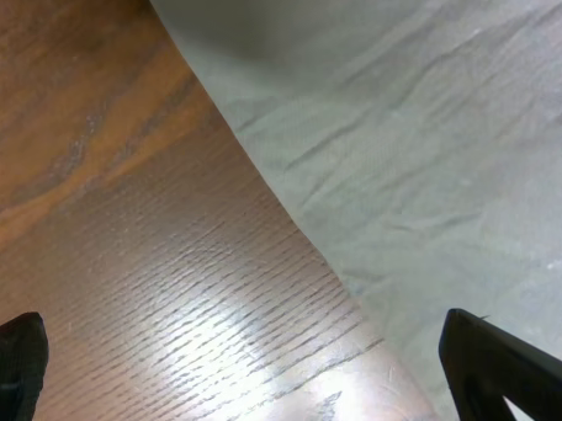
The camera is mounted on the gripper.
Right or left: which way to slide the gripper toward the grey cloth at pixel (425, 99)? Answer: right
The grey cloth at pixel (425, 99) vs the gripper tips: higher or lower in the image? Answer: higher
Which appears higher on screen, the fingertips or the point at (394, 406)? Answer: the fingertips
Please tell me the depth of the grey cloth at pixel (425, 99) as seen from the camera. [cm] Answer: 19 cm
